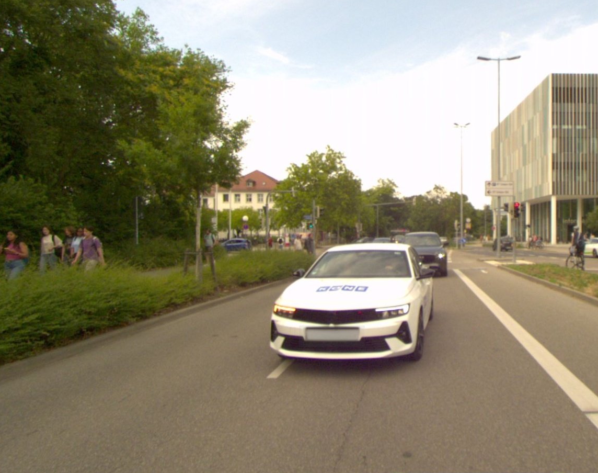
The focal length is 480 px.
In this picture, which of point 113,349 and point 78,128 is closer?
point 113,349

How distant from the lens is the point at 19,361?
21.6 ft

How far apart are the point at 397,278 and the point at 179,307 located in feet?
16.9

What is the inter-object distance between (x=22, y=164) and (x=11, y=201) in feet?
14.6

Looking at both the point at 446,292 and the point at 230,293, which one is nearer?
the point at 446,292

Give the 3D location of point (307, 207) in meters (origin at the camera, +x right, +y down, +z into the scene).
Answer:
(1.67, -3.26, 54.91)

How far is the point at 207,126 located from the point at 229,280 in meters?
4.07

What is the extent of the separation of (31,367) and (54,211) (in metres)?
12.4

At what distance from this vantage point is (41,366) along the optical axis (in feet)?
22.4

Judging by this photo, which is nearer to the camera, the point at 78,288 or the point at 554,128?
the point at 78,288

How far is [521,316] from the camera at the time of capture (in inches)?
335

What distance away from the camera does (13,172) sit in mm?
19392

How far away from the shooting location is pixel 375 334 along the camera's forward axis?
5270 mm

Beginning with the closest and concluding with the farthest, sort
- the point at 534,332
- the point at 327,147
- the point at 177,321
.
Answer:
1. the point at 534,332
2. the point at 177,321
3. the point at 327,147

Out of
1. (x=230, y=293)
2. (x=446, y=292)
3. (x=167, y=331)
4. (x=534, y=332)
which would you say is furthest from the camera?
(x=230, y=293)

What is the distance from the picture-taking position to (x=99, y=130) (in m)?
18.7

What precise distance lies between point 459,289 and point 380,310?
8.67 metres

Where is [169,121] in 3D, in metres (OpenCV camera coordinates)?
(-2.82, -2.70, 12.11)

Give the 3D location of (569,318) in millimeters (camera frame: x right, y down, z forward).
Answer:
(5041, 1538, 7956)

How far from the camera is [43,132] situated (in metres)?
16.1

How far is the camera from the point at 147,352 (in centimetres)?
767

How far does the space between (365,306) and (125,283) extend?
5.06 meters

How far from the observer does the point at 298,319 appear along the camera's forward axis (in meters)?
5.38
